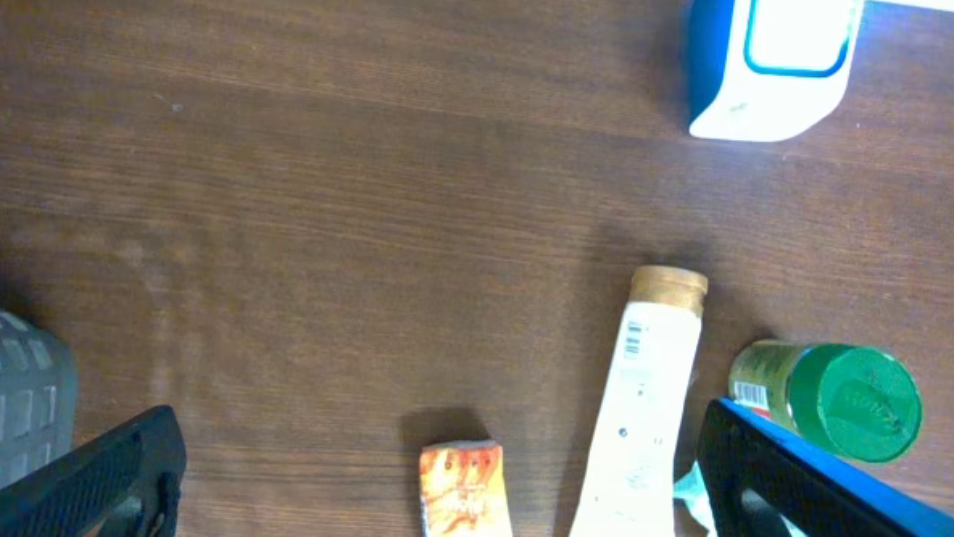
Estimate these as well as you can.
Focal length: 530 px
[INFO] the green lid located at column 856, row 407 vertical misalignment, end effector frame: Down: 14 cm.
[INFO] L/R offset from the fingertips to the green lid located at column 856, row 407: Right: 24 cm.
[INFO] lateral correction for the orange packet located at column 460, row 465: Right.
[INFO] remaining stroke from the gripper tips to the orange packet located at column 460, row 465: 16 cm.
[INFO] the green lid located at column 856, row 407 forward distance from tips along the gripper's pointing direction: 16 cm.
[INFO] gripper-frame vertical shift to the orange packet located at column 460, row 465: Down: 20 cm.
